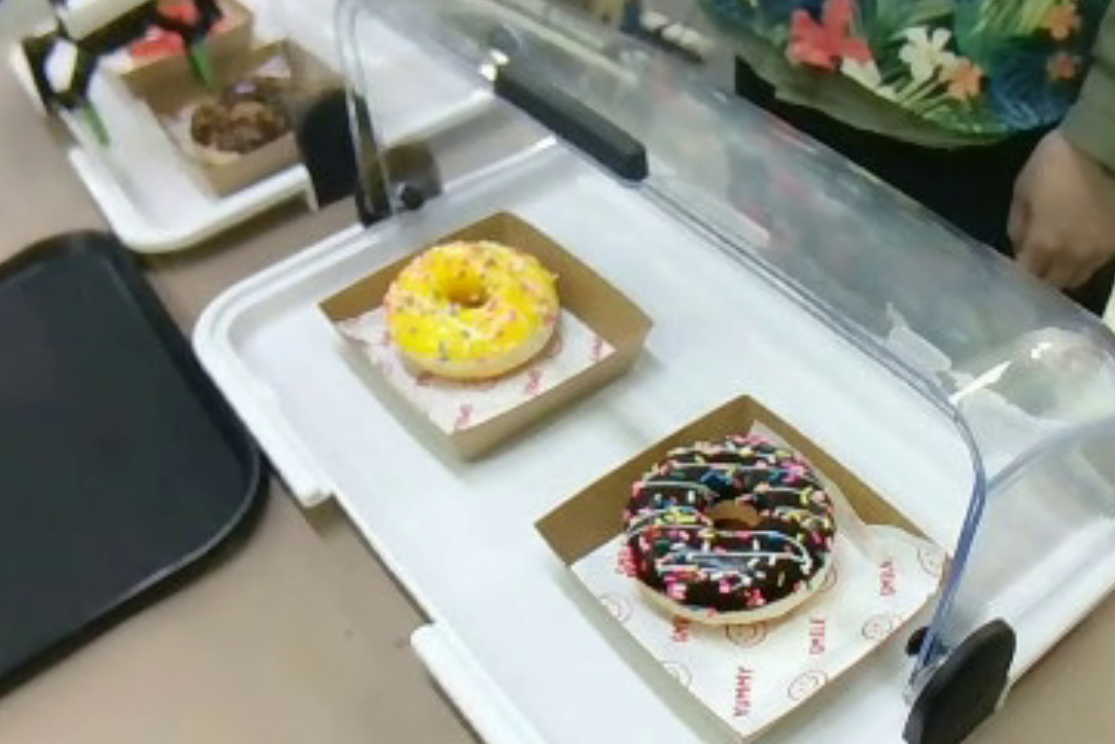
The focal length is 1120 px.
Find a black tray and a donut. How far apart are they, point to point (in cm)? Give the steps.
Black tray: pixel (26, 458), depth ≈ 57.3 cm
Donut: pixel (733, 529), depth ≈ 47.8 cm
Gap across the image ≈ 38.8 cm
Depth gap = 57.3 - 47.8 = 9.5 cm
Total distance = √(gap across the image² + depth gap²) = √(38.8² + 9.5²) = 39.9 cm
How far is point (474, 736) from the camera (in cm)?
45.6
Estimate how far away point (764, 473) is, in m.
0.491
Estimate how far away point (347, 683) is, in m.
0.476
